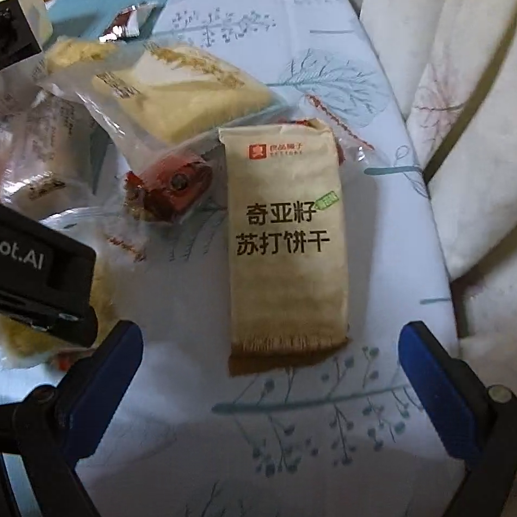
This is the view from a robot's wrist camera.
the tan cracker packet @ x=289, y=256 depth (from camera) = 162 mm
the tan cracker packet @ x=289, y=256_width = 57 mm
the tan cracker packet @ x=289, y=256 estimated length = 118 mm
